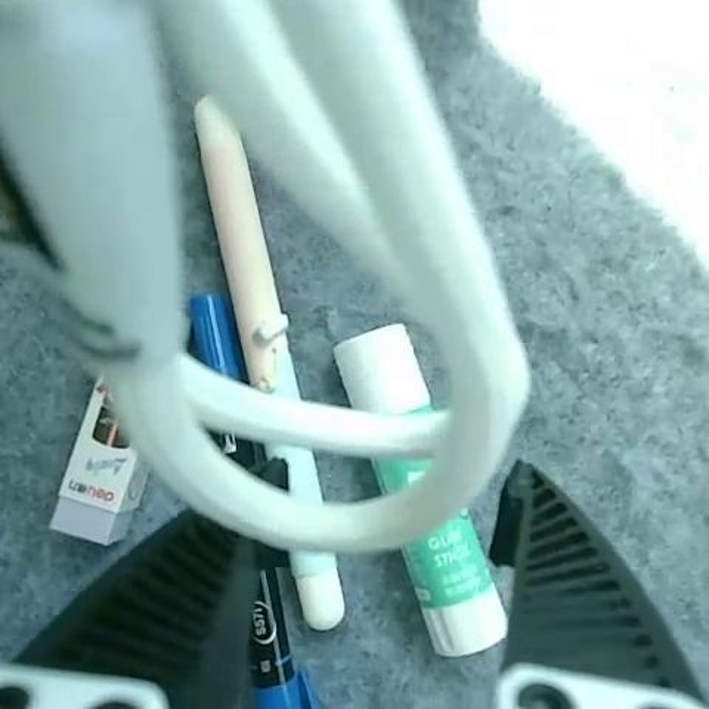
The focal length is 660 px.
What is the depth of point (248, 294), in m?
0.173
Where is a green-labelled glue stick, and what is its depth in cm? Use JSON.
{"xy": [437, 547], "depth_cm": 16.2}
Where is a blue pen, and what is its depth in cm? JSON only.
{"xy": [217, 346], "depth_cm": 17.5}
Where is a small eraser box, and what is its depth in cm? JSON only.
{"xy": [96, 473], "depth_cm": 16.3}
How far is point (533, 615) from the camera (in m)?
0.086
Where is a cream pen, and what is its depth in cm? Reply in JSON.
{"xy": [237, 238], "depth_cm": 17.5}
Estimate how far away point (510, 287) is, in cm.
18.6
